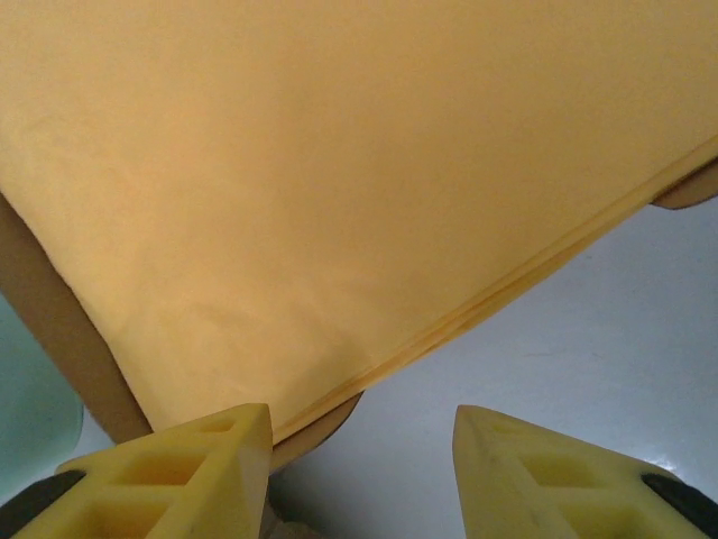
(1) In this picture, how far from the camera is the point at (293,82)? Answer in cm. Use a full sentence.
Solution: In this image, the depth of the point at (293,82) is roughly 10.7 centimeters.
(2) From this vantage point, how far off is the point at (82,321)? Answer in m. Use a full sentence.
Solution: Looking through the camera, the point at (82,321) is about 0.136 meters away.
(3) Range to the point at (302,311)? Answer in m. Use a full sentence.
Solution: In camera coordinates, the point at (302,311) has a depth of 0.120 meters.
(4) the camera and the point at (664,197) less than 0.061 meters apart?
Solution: No
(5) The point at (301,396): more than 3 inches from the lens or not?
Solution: Yes
